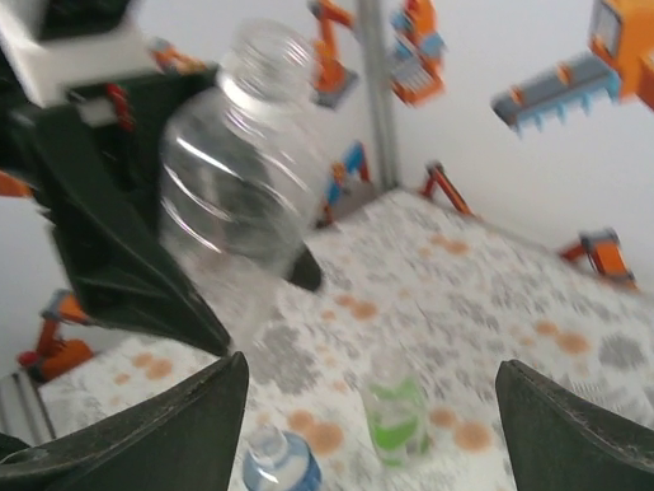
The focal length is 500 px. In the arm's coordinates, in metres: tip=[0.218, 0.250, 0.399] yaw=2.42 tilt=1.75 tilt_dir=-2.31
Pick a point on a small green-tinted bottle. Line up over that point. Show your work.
Small green-tinted bottle: pixel (394, 407)
Where the gripper would land: below the image
Offset right in the image ~ -0.016 m
Offset up in the image ~ 0.199 m
Image right, in the arm's axes = (cos(yaw), sin(yaw)) = (cos(2.42), sin(2.42)) = (-0.751, 0.661)
Image up, in the arm's axes = (-sin(yaw), cos(yaw)) = (-0.661, -0.751)
Move = offset right * image right + offset up * image up = -0.016 * (-0.751, 0.661) + 0.199 * (-0.661, -0.751) = (-0.120, -0.160) m
Target = tip + move = (0.218, 0.250) + (-0.120, -0.160) = (0.098, 0.090) m
Length of the move = sqrt((-0.120)**2 + (-0.160)**2) = 0.200 m
Already lined up (within 0.02 m)? 0.200 >= 0.02, so no
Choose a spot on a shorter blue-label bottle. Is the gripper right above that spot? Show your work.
Shorter blue-label bottle: pixel (280, 472)
Where the gripper would land: below the image
Offset right in the image ~ -0.114 m
Offset up in the image ~ 0.131 m
Image right, in the arm's axes = (cos(yaw), sin(yaw)) = (cos(2.42), sin(2.42)) = (-0.751, 0.661)
Image up, in the arm's axes = (-sin(yaw), cos(yaw)) = (-0.661, -0.751)
Move = offset right * image right + offset up * image up = -0.114 * (-0.751, 0.661) + 0.131 * (-0.661, -0.751) = (-0.001, -0.174) m
Target = tip + move = (0.218, 0.250) + (-0.001, -0.174) = (0.217, 0.076) m
Length of the move = sqrt((-0.001)**2 + (-0.174)**2) = 0.174 m
Lined up (within 0.02 m)? 0.174 >= 0.02, so no
